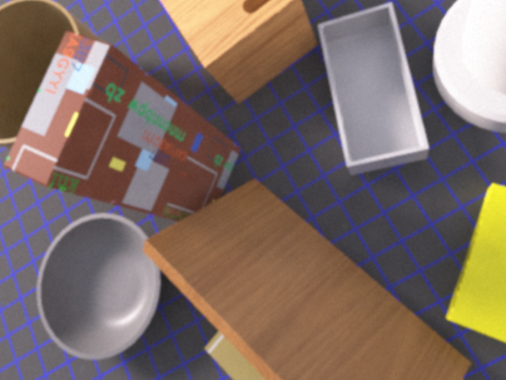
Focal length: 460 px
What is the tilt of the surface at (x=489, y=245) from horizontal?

0 deg

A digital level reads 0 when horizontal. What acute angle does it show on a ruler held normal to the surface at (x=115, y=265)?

90 deg

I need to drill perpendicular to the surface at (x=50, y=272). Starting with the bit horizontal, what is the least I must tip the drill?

30 deg

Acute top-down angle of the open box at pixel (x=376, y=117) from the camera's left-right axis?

81 deg

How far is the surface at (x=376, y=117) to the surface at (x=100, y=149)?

17.0 cm

